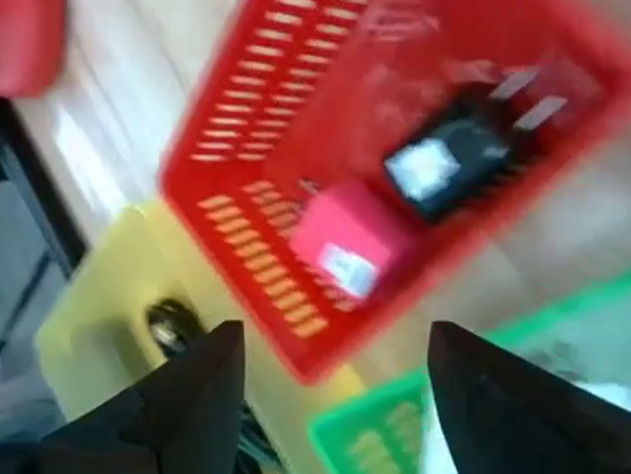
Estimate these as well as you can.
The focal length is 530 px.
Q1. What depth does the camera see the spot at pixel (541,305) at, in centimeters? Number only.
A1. 19.5

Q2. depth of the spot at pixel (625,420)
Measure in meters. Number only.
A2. 0.066

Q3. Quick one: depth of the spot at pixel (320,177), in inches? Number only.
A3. 9.4

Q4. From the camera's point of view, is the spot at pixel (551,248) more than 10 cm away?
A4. yes

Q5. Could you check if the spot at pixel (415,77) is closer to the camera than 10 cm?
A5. no

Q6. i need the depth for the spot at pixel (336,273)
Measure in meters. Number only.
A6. 0.206

